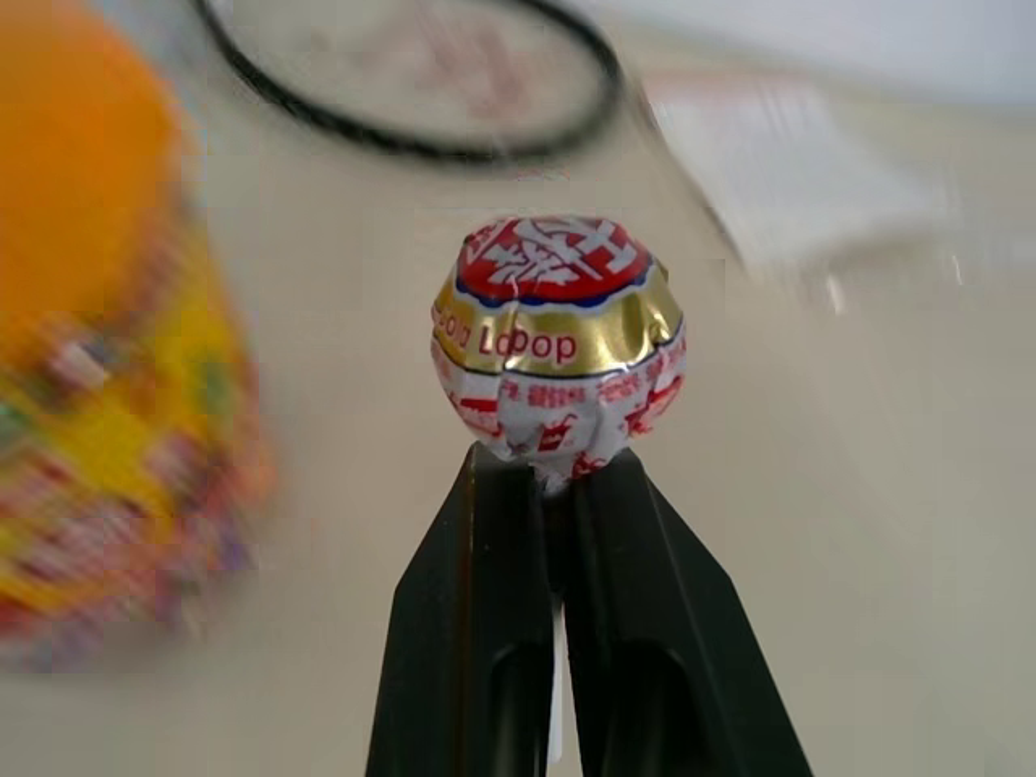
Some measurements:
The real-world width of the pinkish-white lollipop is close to 3.0 cm.
